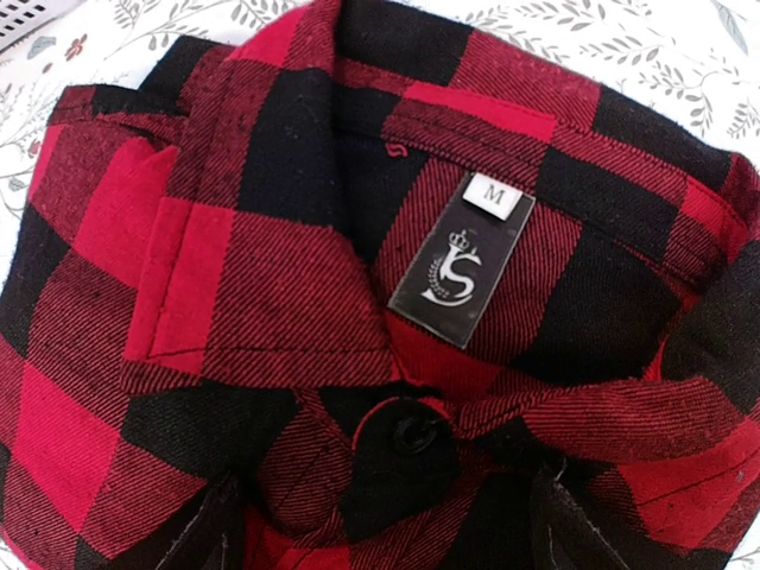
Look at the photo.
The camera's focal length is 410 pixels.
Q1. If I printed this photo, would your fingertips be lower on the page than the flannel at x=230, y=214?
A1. yes

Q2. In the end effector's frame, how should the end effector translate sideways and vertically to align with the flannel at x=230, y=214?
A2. left 1.3 in / up 2.6 in

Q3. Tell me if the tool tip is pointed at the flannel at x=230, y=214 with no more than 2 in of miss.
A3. no

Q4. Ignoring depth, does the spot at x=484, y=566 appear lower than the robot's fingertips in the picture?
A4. yes

